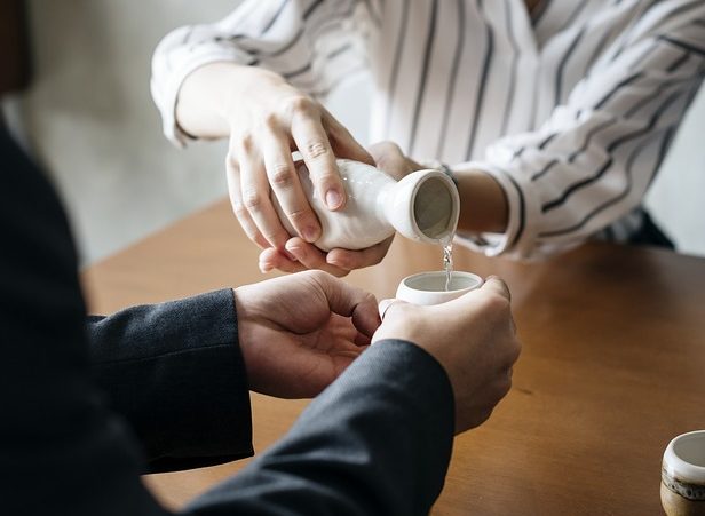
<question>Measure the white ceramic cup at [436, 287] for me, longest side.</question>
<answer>0.061 m</answer>
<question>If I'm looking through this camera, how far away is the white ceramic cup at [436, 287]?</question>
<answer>0.987 m</answer>
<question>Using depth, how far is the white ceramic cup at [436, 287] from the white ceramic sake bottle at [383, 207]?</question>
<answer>0.068 m</answer>
